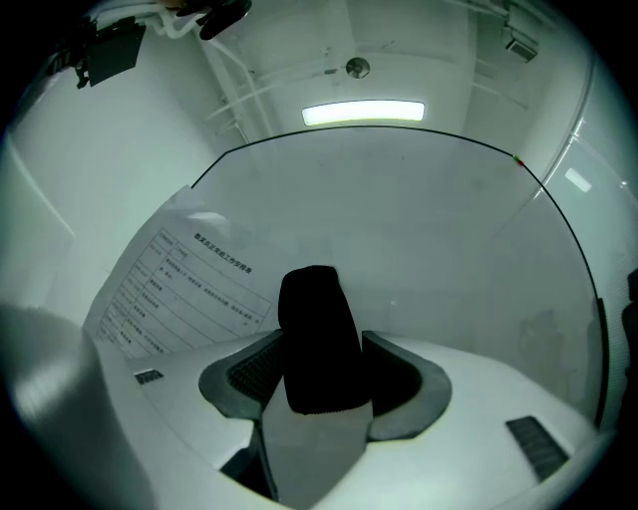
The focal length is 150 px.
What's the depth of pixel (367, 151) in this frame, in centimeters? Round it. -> 29
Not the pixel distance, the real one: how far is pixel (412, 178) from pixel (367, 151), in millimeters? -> 132
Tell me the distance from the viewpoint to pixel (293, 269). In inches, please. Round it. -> 7
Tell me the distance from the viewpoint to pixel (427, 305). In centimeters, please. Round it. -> 13
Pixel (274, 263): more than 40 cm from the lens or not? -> No.
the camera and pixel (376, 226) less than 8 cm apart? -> No.
